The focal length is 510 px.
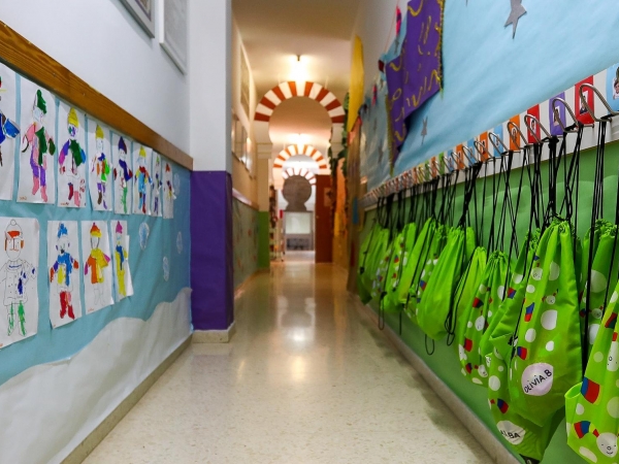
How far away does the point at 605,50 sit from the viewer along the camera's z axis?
1.10 meters

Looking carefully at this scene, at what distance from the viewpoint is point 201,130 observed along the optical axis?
3.58 m

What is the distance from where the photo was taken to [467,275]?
5.53 ft

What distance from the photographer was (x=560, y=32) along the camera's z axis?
1.29 m

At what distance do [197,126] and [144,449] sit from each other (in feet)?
7.56

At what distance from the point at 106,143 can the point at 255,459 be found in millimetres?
1304

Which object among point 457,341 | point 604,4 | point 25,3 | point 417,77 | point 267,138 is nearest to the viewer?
point 604,4

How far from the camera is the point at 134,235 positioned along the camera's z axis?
238cm

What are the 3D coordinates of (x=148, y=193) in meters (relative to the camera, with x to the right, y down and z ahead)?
(-0.79, -0.19, 2.57)

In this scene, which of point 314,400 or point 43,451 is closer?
point 43,451

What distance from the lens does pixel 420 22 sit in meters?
2.66

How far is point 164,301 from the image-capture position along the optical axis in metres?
2.89

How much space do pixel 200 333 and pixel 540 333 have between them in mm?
2815

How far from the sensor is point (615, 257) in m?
1.00

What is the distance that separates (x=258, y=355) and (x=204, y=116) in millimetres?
1663

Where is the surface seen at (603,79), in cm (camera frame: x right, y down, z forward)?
(62, -32, 104)

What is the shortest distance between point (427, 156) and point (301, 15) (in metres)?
3.99

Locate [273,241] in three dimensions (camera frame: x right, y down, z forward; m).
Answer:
(-0.87, 0.24, 12.77)

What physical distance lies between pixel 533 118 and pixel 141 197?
1822 millimetres

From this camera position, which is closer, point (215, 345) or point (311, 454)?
point (311, 454)

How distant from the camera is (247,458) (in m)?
1.73

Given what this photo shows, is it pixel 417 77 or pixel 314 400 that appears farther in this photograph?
pixel 417 77

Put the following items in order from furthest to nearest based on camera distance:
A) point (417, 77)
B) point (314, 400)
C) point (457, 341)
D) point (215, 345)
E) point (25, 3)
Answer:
point (215, 345) → point (417, 77) → point (314, 400) → point (457, 341) → point (25, 3)
